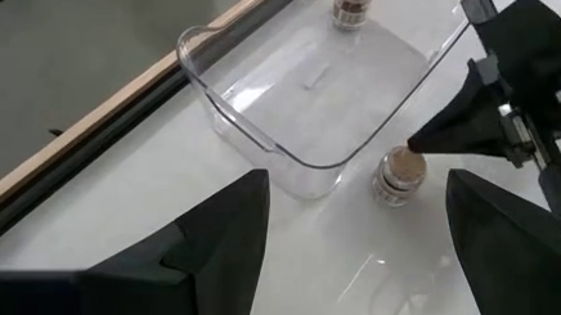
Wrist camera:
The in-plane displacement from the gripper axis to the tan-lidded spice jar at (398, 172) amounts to 53 mm to the right and 114 mm down.
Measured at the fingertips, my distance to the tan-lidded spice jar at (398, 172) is 261 mm.
